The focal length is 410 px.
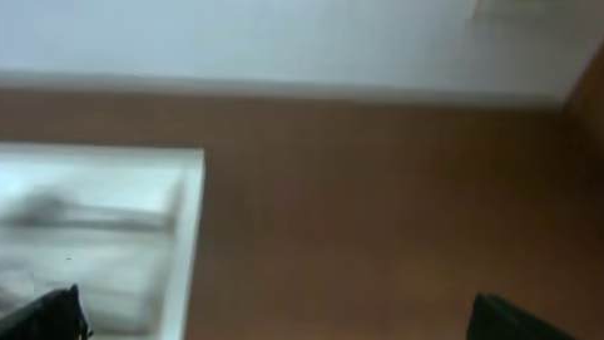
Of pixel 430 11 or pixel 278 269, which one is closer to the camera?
pixel 278 269

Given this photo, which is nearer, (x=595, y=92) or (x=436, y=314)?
(x=436, y=314)

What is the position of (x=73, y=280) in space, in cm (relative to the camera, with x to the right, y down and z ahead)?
(-22.2, 10.7, 37.9)

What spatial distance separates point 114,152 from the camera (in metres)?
0.442

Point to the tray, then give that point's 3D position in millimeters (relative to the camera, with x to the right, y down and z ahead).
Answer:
(187, 227), at (-111, 56, 386)

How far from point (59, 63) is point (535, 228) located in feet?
2.373

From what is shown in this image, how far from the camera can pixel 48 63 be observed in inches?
24.37

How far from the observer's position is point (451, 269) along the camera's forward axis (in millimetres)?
454

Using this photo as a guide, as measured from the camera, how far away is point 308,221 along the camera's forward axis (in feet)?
1.552

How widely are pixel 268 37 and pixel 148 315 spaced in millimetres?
438

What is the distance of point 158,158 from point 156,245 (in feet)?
0.340

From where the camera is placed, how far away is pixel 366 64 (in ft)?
2.227

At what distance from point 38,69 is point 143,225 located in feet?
1.264

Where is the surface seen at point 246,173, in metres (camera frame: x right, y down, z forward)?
(-0.071, 0.005, 0.515)

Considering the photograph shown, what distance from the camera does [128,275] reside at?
0.392m

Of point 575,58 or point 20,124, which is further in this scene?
point 575,58

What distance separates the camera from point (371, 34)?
641mm

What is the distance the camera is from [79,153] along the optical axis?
43.4 cm
